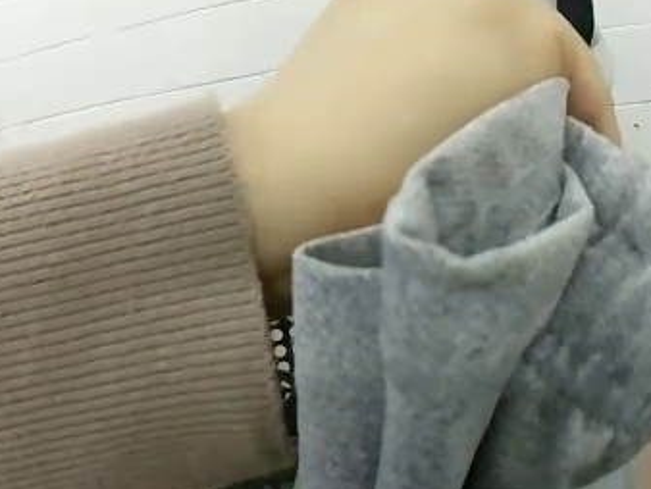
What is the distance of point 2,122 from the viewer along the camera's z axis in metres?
1.902

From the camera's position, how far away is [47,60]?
5.985 feet

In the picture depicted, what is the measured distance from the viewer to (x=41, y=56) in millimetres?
1825

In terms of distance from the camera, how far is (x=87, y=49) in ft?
5.904

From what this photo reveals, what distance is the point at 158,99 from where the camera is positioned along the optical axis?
181.3 centimetres

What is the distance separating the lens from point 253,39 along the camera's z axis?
173.6cm
